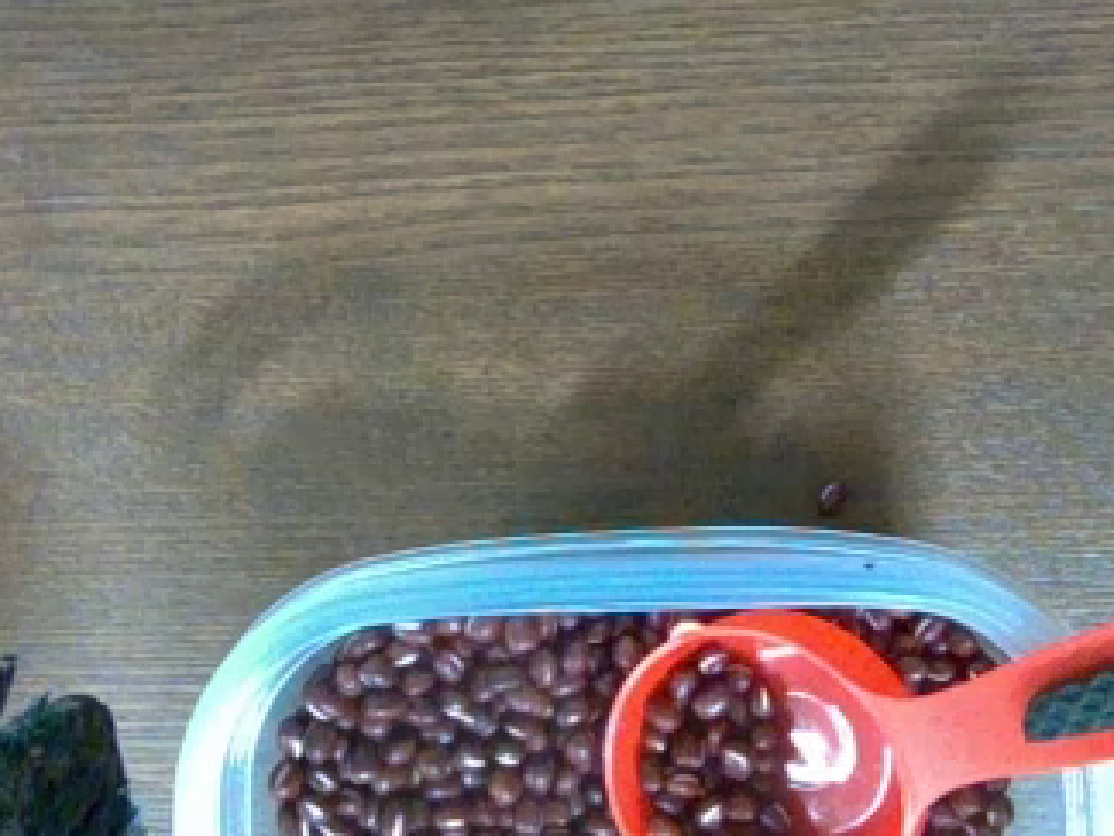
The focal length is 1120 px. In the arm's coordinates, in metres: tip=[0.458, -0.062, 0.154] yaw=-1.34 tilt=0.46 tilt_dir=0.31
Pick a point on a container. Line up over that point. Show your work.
Container: at (675, 569)
Going straight down, the gripper lands at: (695, 584)
Offset right in the image ≈ -0.004 m
Offset up in the image ≈ 0.002 m
Image right, in the arm's axes = (cos(yaw), sin(yaw)) = (cos(-1.34), sin(-1.34)) = (0.229, -0.973)
Image up, in the arm's axes = (-sin(yaw), cos(yaw)) = (0.973, 0.229)
Move = offset right × image right + offset up × image up = -0.004 × (0.229, -0.973) + 0.002 × (0.973, 0.229) = (0.001, 0.004) m
Target = tip + move = (0.458, -0.062) + (0.001, 0.004) = (0.459, -0.058) m
Length of the move = √(0.001² + 0.004²) = 0.004 m
Already lined up (within 0.02 m)? 0.004 < 0.02, so yes
